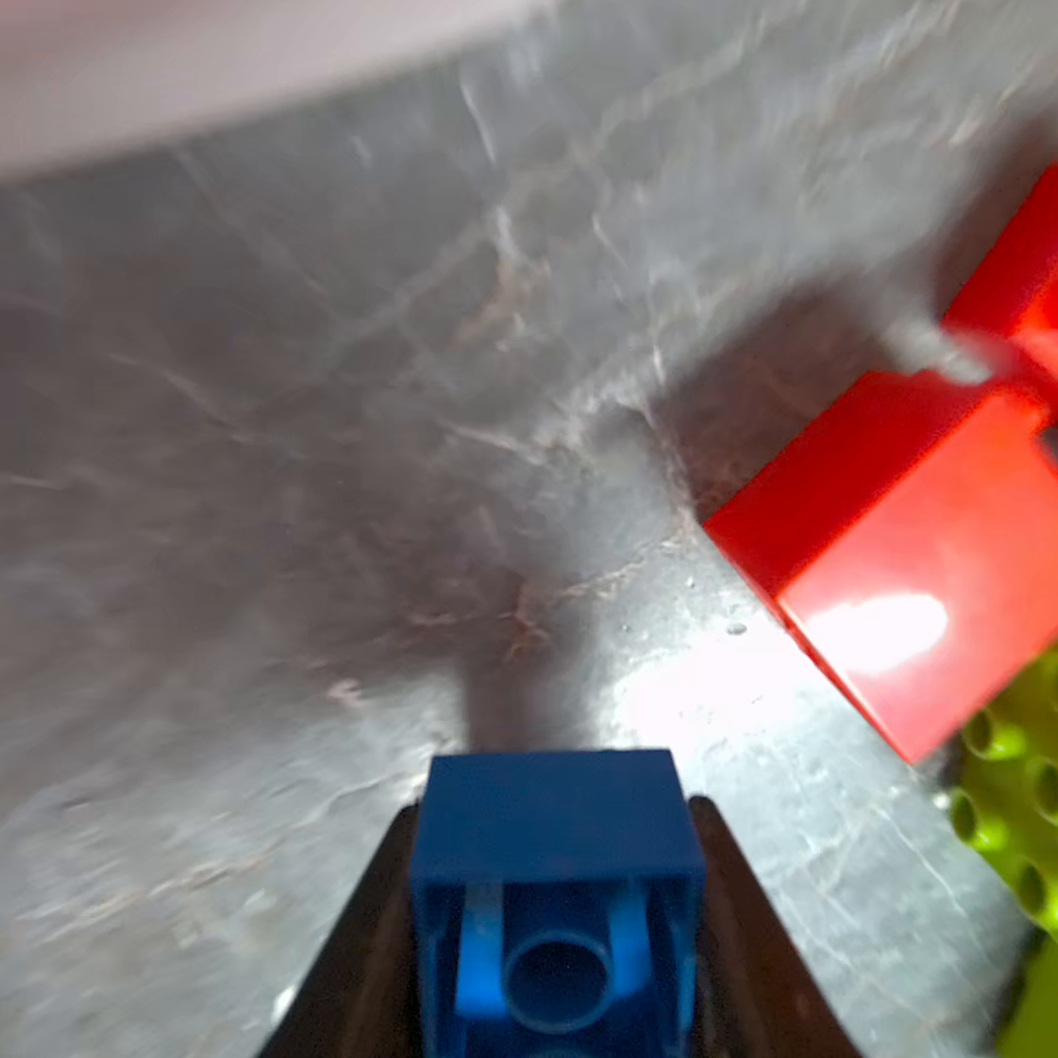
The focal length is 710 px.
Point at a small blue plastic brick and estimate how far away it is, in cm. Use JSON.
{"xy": [557, 868], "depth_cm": 7.5}
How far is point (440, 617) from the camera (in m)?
0.120
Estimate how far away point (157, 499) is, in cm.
11.3
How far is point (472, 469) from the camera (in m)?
0.116
